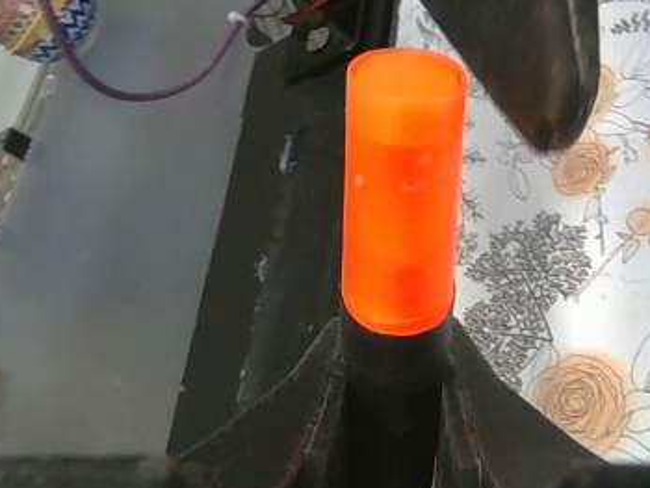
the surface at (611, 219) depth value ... 288mm
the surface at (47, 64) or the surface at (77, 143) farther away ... the surface at (47, 64)
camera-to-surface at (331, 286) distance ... 389mm
